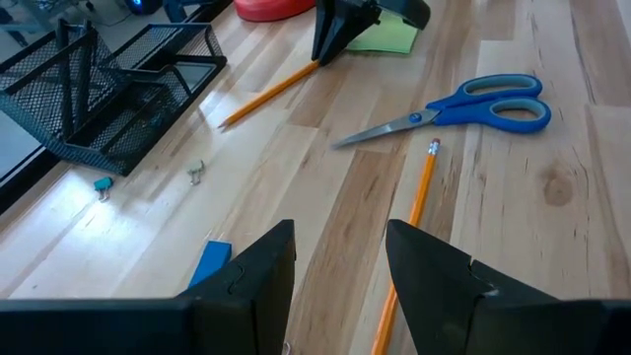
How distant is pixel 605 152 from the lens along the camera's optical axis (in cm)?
23.9

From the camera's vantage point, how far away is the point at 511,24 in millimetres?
369

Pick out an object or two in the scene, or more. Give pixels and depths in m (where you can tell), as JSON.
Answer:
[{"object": "pencil", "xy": [425, 184], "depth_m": 0.246}, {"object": "blue block", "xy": [211, 265]}]

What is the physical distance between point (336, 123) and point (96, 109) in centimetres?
25.5

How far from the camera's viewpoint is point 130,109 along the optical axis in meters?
0.35

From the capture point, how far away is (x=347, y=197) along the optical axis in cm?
25.5

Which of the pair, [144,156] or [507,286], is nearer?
[507,286]

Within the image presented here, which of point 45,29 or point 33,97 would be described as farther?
point 45,29

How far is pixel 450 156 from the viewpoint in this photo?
0.26 metres

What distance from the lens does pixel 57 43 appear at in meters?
0.32

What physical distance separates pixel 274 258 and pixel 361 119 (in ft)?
0.83

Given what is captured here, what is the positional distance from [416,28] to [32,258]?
0.44 meters

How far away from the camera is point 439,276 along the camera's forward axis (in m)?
0.07

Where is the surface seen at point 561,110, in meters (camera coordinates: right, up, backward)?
(0.210, 0.060, -0.272)

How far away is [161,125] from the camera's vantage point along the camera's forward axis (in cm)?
35.0

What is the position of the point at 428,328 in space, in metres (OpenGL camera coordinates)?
(0.027, -0.036, -0.077)

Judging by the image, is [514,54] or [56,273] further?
[514,54]

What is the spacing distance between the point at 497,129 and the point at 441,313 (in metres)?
0.25
